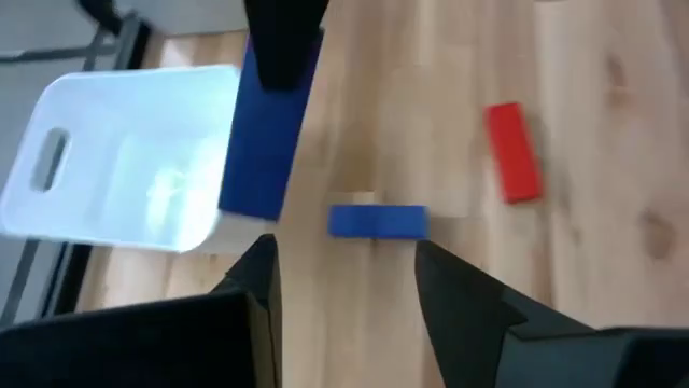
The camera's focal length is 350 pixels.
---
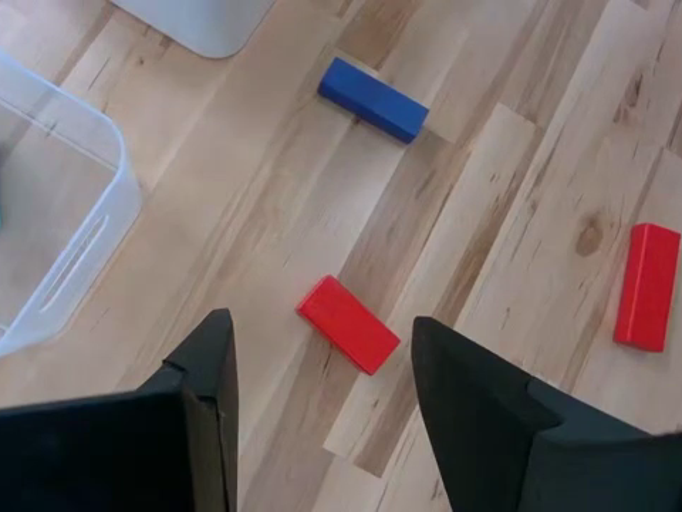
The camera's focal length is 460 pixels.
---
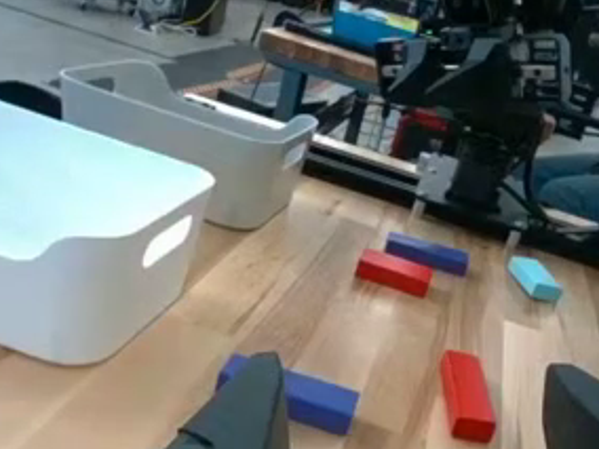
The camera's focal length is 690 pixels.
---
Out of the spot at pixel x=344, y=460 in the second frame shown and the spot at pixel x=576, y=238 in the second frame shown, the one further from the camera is the spot at pixel x=576, y=238 in the second frame shown.
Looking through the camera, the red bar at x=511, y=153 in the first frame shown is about 25.6 centimetres away.
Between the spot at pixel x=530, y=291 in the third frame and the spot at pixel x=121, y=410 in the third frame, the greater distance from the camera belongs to the spot at pixel x=530, y=291 in the third frame.
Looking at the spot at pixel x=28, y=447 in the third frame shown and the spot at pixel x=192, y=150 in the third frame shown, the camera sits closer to the spot at pixel x=28, y=447 in the third frame shown.
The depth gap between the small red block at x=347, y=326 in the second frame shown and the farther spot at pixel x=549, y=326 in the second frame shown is 5.4 centimetres.
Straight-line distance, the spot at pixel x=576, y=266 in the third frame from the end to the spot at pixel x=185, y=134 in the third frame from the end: 35.3 centimetres.
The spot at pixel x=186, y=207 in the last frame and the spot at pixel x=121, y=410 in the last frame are 11.8 centimetres apart.
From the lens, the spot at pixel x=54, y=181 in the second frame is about 28.6 centimetres away.
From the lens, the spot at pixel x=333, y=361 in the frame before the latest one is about 30.5 centimetres away.
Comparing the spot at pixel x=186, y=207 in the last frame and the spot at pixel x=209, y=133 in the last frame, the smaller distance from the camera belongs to the spot at pixel x=186, y=207 in the last frame.
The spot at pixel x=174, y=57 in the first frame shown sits 38.6 centimetres from the camera.
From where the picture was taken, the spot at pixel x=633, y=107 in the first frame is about 25.8 centimetres away.
